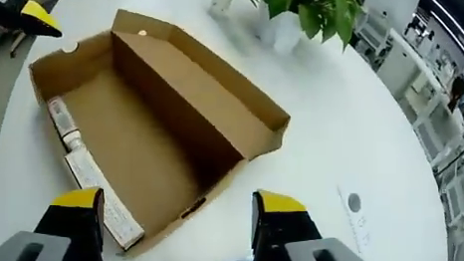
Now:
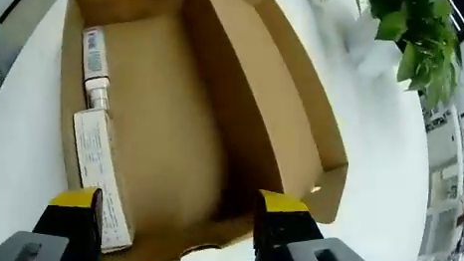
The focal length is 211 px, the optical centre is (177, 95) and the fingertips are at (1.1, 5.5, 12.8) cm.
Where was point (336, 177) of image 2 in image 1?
[282, 129]
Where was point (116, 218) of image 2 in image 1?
[125, 216]
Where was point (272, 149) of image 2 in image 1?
[223, 136]
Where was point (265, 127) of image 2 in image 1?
[211, 123]
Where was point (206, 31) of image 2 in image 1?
[137, 71]
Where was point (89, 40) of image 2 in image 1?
[54, 107]
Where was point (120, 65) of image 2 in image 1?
[84, 118]
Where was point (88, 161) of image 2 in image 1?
[86, 182]
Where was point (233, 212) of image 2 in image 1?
[209, 184]
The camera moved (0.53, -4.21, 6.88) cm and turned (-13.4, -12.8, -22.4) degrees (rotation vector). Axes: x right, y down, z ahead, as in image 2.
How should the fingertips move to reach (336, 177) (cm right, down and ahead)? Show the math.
In image 1: (282, 129)
Lens distortion: too large to triangulate
Estimated depth ≈ 18.3 cm
Right of the camera ≈ 18.6 cm
Down from the camera ≈ 9.8 cm
From the fingertips = (right, down, depth) - fingertips = (18.6, 9.8, 18.3) - (1.1, 5.5, 12.8) = (17.5, 4.3, 5.5) cm
Between the fingers? no
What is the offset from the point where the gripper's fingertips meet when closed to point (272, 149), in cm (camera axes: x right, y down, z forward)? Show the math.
In image 1: (223, 136)
Lens distortion: too large to triangulate
Estimated depth ≈ 15.2 cm
Right of the camera ≈ 7.5 cm
Down from the camera ≈ 4.4 cm
From the fingertips = (right, down, depth) - fingertips = (7.5, 4.4, 15.2) - (1.1, 5.5, 12.8) = (6.4, -1.1, 2.4) cm
Between the fingers? no
